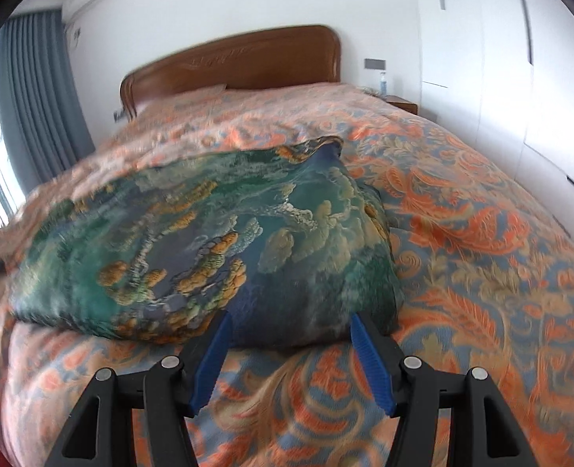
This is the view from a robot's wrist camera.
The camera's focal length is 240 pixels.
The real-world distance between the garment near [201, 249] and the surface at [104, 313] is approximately 4.0 inches.
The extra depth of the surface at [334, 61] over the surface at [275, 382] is 53.6 inches.
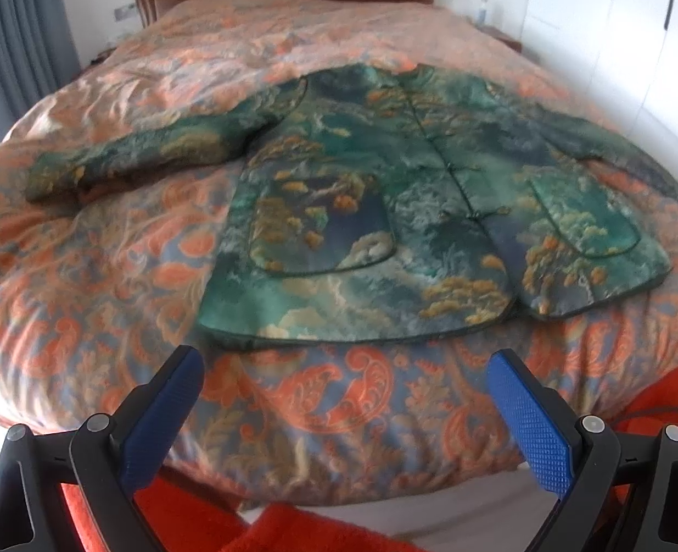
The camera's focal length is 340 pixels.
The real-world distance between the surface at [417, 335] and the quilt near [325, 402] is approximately 3.6 inches.
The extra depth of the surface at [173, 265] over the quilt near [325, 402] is 2.9 inches.
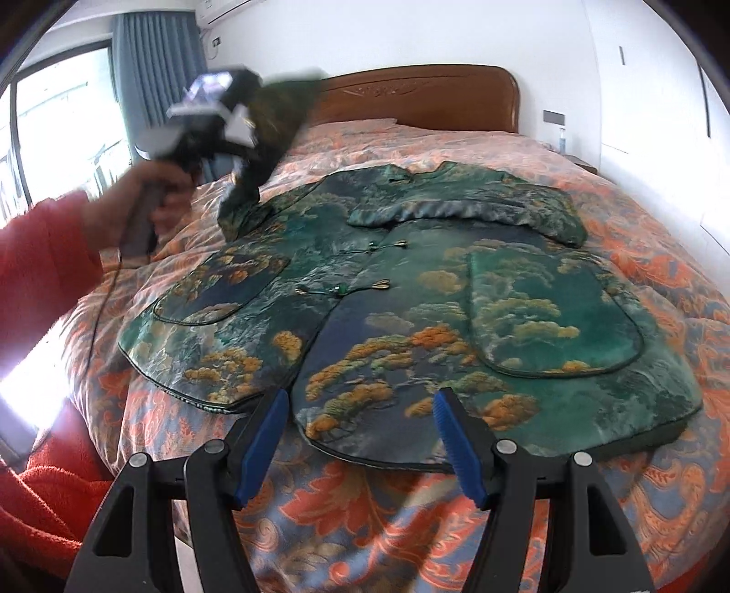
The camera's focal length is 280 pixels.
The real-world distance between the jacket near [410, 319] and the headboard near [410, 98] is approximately 76.1 inches.
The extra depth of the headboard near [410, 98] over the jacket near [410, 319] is 49.0 inches.
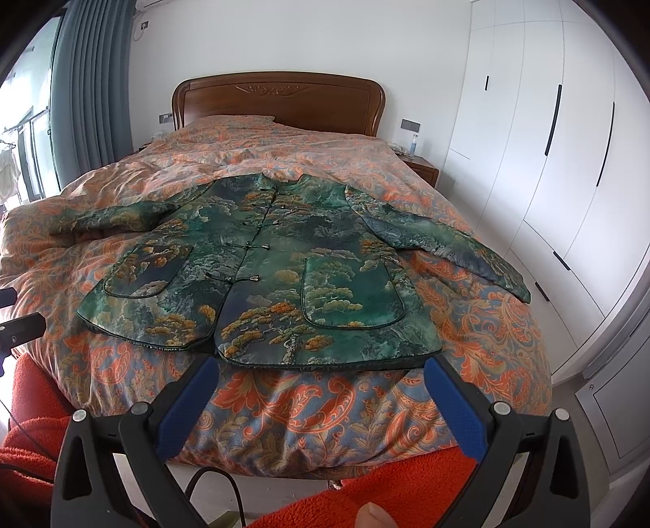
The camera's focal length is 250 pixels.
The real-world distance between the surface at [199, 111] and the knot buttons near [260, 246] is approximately 77.4 inches.
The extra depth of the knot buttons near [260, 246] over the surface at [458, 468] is 8.8 inches.
